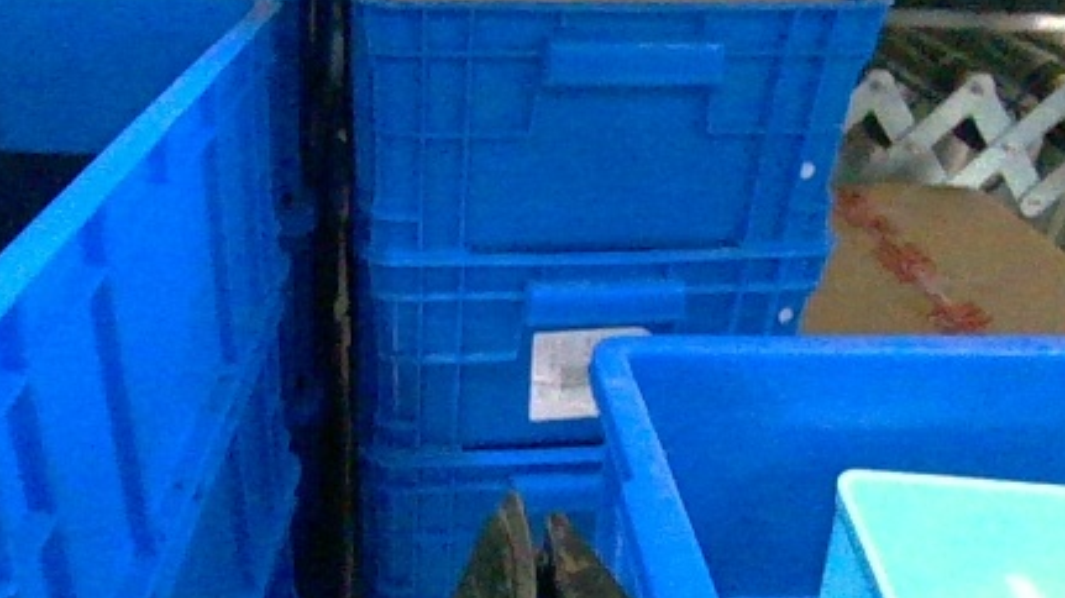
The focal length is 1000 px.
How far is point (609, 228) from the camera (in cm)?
64.4
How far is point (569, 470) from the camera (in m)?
0.73
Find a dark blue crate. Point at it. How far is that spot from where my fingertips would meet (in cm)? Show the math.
Where the fingertips would meet: at (523, 555), depth: about 10.0 cm
Dark blue crate: at (520, 127), depth: about 60.3 cm
Forward = object depth - fingertip depth = 60.3 - 10.0 = 50.3 cm
Right of the fingertips: about 4.2 cm
Down from the fingertips: about -14.5 cm
Straight-line distance = sqrt(forward^2 + right^2 + down^2) = sqrt(50.3^2 + 4.2^2 + (-14.5)^2) = 52.5 cm
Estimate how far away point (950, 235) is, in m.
1.01
